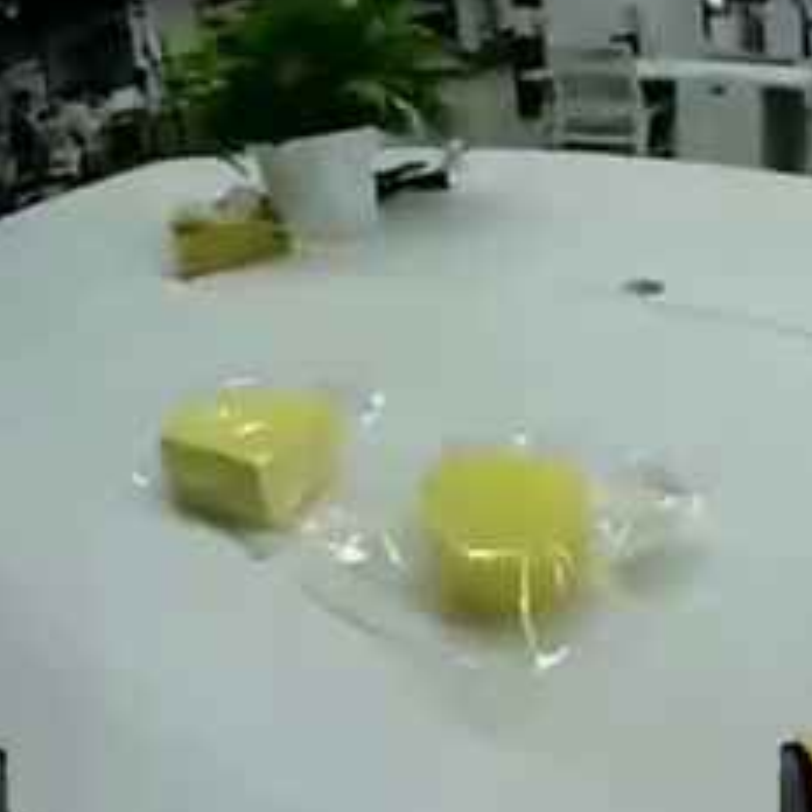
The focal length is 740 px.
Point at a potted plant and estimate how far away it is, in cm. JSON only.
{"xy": [320, 68], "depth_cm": 76.4}
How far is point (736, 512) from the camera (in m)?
0.340
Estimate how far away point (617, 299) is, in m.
0.595
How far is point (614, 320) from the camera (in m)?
0.554
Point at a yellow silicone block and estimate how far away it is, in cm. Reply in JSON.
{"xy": [505, 512], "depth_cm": 31.3}
